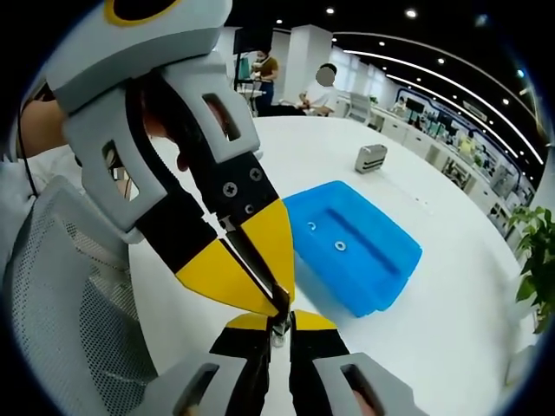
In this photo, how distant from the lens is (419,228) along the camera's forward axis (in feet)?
1.002

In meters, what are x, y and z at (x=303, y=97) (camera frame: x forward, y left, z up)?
(1.793, -0.270, 1.434)

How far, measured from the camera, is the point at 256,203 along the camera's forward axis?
7.2 cm

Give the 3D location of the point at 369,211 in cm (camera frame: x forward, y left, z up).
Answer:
(24.7, -13.2, 1.2)

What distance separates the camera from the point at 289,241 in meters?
0.079

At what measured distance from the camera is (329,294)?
7.82 inches

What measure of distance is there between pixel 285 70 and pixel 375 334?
156.91 inches

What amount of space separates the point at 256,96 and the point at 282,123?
1.718 meters

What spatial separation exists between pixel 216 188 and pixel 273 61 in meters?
2.519

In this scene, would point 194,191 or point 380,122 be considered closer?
point 194,191

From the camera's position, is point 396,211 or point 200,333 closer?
point 200,333

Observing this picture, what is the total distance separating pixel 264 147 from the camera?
465 millimetres

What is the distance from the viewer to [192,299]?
17.4 cm

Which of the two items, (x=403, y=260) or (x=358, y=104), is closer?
(x=403, y=260)

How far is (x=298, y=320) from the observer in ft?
0.290

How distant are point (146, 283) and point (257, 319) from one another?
179 mm

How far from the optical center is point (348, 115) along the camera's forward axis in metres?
2.267
